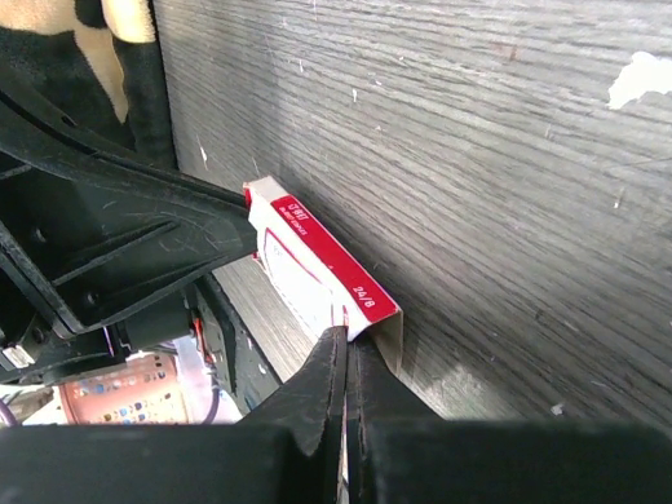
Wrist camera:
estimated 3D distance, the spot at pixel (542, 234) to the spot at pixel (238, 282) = 0.249 m.
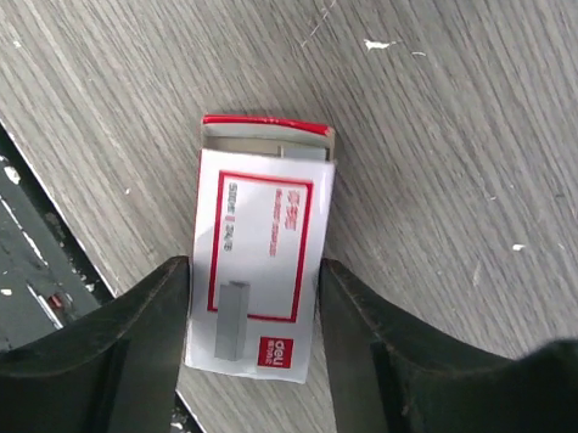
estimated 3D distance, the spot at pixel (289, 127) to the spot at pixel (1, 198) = 0.099 m.
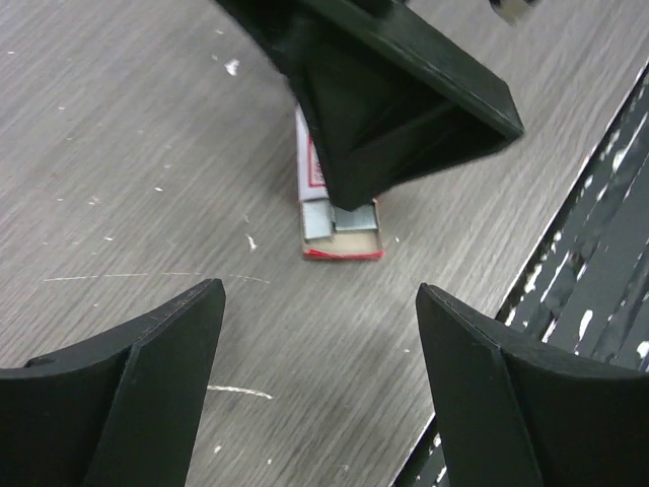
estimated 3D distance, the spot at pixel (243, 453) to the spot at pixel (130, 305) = 0.085 m.
